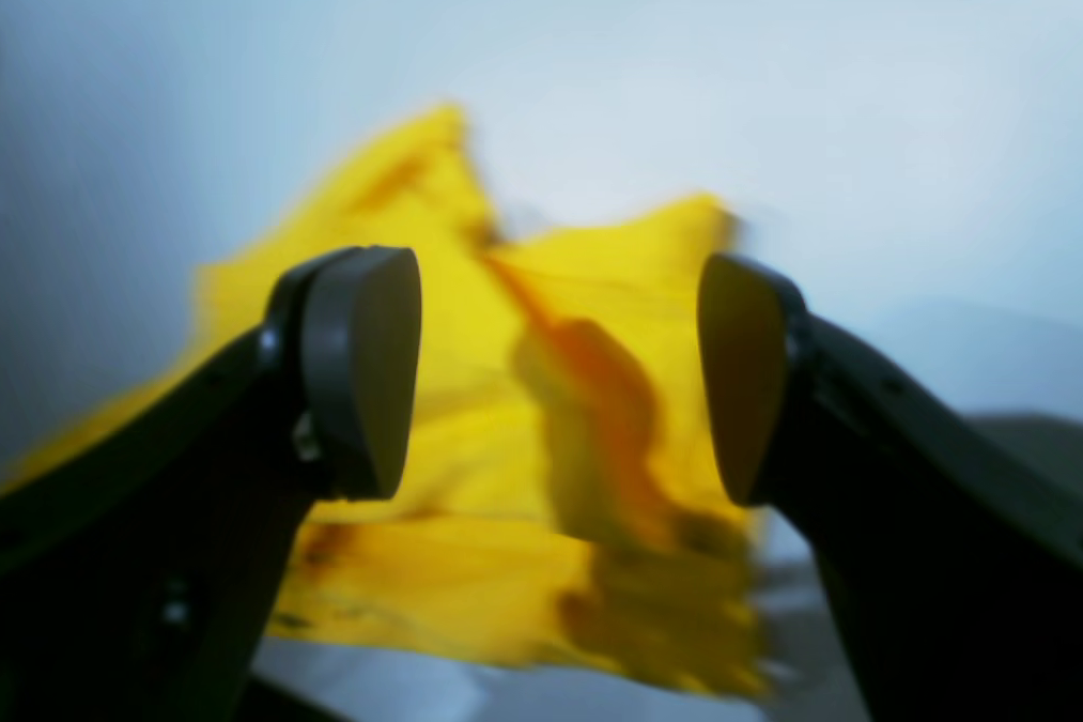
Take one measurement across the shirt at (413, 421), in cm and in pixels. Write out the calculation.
Real size ≈ 23.5 cm
Endpoints: (383, 646), (456, 108)
Size in the image = sqrt((456 - 383)^2 + (646 - 108)^2) = 543 px
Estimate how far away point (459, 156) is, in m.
0.215
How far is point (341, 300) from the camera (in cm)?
8.0
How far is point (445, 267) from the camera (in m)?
0.223
